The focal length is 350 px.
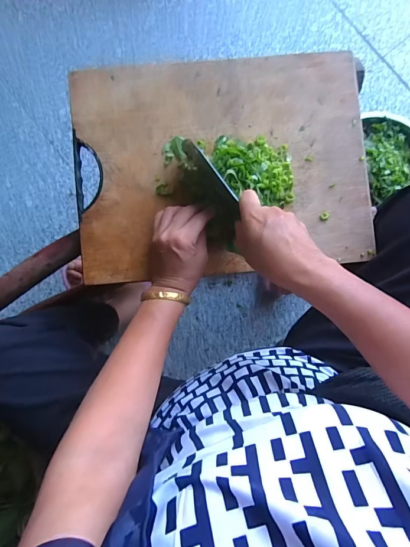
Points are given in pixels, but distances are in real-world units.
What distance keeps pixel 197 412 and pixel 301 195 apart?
1.021 ft

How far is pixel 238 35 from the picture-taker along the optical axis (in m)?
0.910

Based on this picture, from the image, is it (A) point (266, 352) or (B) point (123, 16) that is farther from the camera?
(B) point (123, 16)

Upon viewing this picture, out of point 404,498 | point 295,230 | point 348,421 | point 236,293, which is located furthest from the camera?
point 236,293

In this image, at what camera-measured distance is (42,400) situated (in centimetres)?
46.9

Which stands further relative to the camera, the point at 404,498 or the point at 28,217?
the point at 28,217

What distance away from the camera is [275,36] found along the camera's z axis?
0.907 m

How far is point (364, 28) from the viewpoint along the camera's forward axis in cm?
90.0

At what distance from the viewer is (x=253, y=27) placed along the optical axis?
91.0cm

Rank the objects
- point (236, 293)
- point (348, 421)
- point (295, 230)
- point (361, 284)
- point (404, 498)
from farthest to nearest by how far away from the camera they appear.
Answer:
point (236, 293) > point (295, 230) > point (361, 284) > point (348, 421) > point (404, 498)

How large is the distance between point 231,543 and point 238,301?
69.5 cm

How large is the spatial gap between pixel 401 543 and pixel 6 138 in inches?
42.37

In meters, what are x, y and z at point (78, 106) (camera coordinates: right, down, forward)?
(-0.172, -0.228, 0.471)

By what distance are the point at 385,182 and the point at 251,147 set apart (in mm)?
463

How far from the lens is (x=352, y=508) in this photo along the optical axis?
175mm

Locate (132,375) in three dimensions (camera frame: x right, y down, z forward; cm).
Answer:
(-7.3, 10.3, 34.7)

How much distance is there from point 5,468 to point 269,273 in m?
0.603

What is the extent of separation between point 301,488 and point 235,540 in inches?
1.71

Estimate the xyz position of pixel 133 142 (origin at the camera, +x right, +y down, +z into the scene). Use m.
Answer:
(-0.098, -0.180, 0.475)

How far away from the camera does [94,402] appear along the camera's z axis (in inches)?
12.69

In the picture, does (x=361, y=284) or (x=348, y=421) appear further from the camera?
(x=361, y=284)

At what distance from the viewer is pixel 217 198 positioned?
0.449 meters

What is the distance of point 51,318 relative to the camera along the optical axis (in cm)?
51.3
